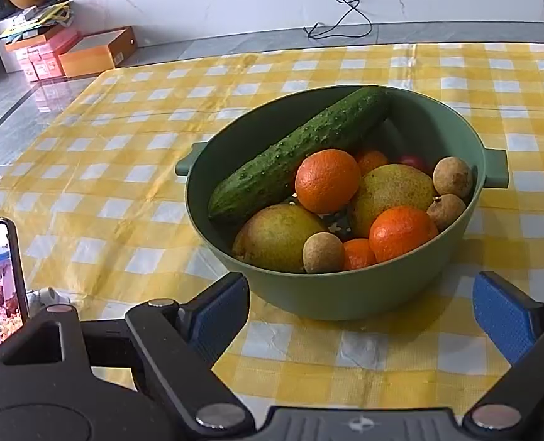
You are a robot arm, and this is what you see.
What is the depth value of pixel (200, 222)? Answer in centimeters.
30.3 cm
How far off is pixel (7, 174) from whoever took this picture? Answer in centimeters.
55.6 cm
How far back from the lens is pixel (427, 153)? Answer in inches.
13.8 in
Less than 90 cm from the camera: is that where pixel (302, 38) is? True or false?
False
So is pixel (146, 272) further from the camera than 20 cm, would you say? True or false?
True
